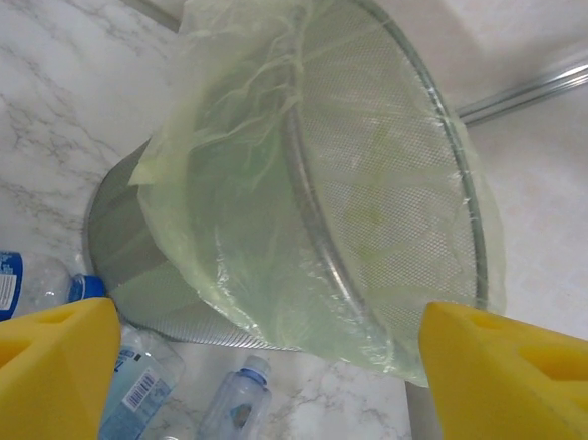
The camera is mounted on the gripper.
[request] Tell me how to nudge the arm so it's aiming right at the bottle at 239,405.
[reply] left by 3 centimetres, down by 35 centimetres
[request] how far do the fingers have to go forward to get to the white cap at 254,364
[reply] 24 centimetres
[request] Could you work out how far sideways the hand must move to line up with the white cap at 254,364?
[reply] left by 2 centimetres
